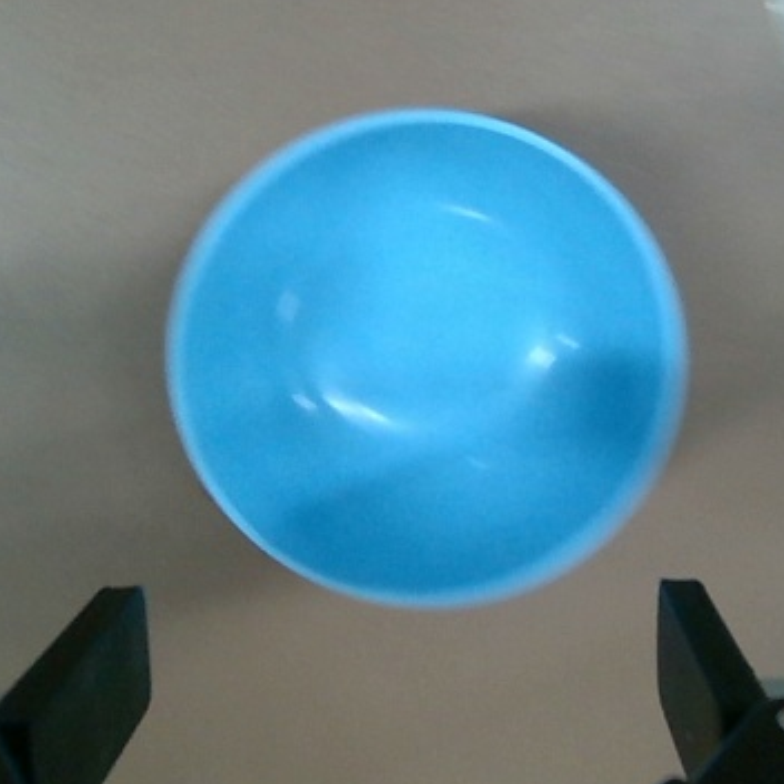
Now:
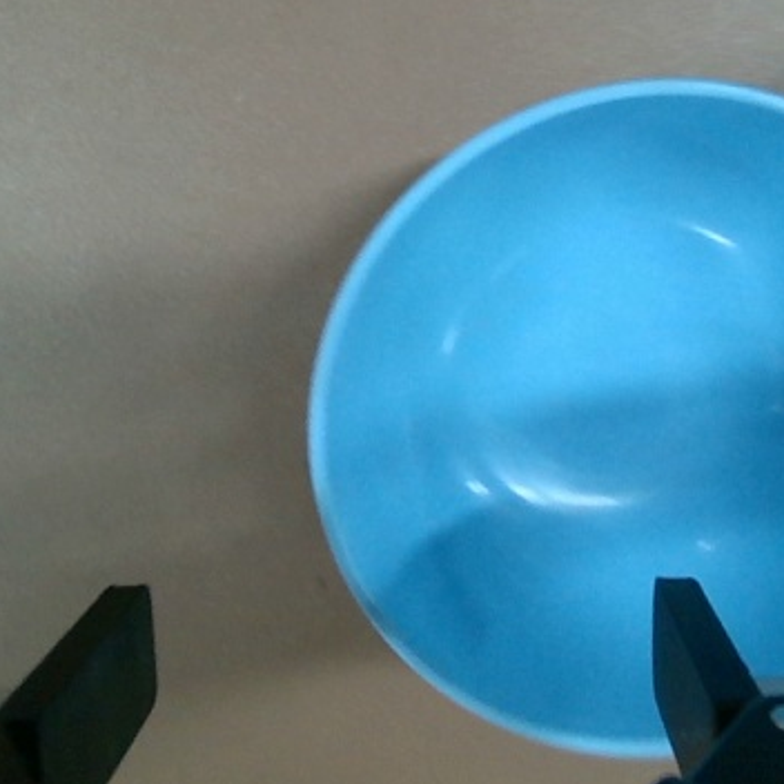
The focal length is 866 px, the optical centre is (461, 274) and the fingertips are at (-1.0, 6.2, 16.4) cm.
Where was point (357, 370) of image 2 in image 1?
[211, 328]
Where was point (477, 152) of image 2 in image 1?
[293, 160]
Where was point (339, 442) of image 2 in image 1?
[200, 390]
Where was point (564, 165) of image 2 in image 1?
[365, 172]
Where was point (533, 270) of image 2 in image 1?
[352, 252]
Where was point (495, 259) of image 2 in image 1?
[320, 243]
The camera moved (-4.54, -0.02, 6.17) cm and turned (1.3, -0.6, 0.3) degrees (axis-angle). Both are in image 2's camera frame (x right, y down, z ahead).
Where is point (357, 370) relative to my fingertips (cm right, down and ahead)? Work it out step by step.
Same point in image 1: (211, 328)
Lens distortion: small
Without the rotation = (211, 328) rotated by (-1.3, 0.6, -0.3) degrees = (221, 349)
Shift in x = 221 − 357 = -136 px
Pixels from centre = 221 − 461 = -240 px
Depth = (focal length × move right − pixels from centre × move ahead) ÷ shift = (866 × (-4.54) − (-240) × 6.17) ÷ (-136) = (-3931.64 − (-1480.8)) ÷ (-136) = -2450.84 ÷ (-136) = 18.0 cm
Right of the camera = (x − centre x) × depth ÷ focal length = (357 − 461) × 18.0 ÷ 866 = -2.2 cm
Down from the camera = (y − centre y) × depth ÷ focal length = (370 − 274) × 18.0 ÷ 866 = 2.0 cm
Offset = (right, down, depth) − fingertips = (-2.2, 2.0, 18.0) − (-1.0, 6.2, 16.4) = (-1.2, -4.2, 1.6) cm
If I closed now, would that point be between the fingertips? no
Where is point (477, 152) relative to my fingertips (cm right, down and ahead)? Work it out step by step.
Same point in image 1: (293, 160)
Lens distortion: small
Without the rotation = (293, 160) rotated by (-1.3, 0.6, -0.3) degrees = (302, 181)
Shift in x = 302 − 477 = -175 px
Pixels from centre = 302 − 461 = -159 px
Depth = (focal length × move right − pixels from centre × move ahead) ÷ shift = (866 × (-4.54) − (-159) × 6.17) ÷ (-175) = (-3931.64 − (-981.03)) ÷ (-175) = -2950.61 ÷ (-175) = 16.9 cm
Right of the camera = (x − centre x) × depth ÷ focal length = (477 − 461) × 16.9 ÷ 866 = 0.3 cm
Down from the camera = (y − centre y) × depth ÷ focal length = (152 − 274) × 16.9 ÷ 866 = -2.4 cm
Offset = (right, down, depth) − fingertips = (0.3, -2.4, 16.9) − (-1.0, 6.2, 16.4) = (1.3, -8.6, 0.5) cm
If I closed now, would that point be between the fingertips? no
